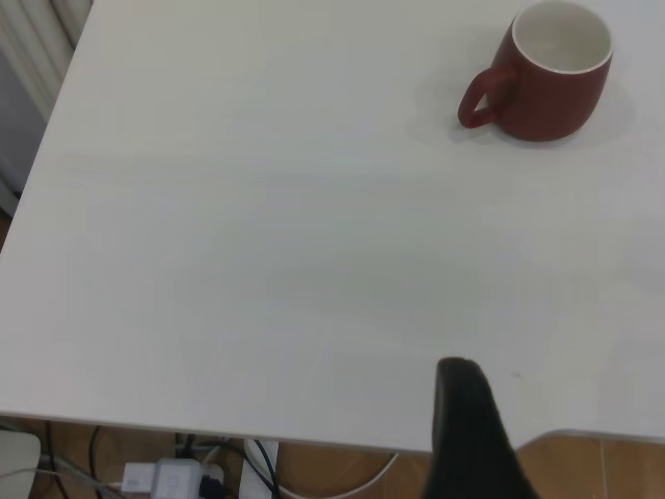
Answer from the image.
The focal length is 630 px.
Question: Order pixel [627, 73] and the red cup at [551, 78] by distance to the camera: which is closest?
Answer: It's the red cup at [551, 78].

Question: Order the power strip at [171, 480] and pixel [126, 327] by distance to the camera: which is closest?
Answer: It's pixel [126, 327].

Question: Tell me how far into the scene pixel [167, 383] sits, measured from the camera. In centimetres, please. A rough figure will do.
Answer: It's 47 centimetres away.

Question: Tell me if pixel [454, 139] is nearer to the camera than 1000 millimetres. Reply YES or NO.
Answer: YES

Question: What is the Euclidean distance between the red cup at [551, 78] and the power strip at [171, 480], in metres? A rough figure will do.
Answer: Best guess: 1.07 metres.

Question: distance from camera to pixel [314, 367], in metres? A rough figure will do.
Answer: I'd say 0.47 metres.

